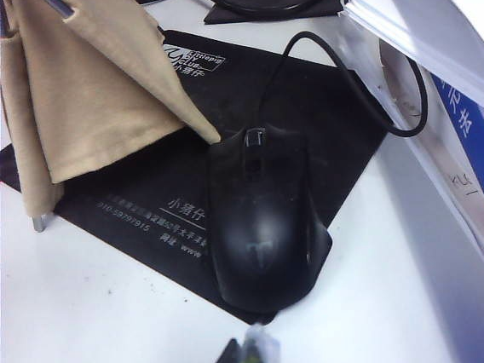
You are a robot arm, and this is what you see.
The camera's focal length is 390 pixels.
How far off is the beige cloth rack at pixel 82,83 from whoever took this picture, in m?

That's 0.196 m.

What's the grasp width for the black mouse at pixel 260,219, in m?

Maybe 0.057 m.

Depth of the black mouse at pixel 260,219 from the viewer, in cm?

Somewhere near 18.5 cm.

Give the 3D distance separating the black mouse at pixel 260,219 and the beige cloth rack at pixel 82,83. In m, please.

Roughly 0.113 m.

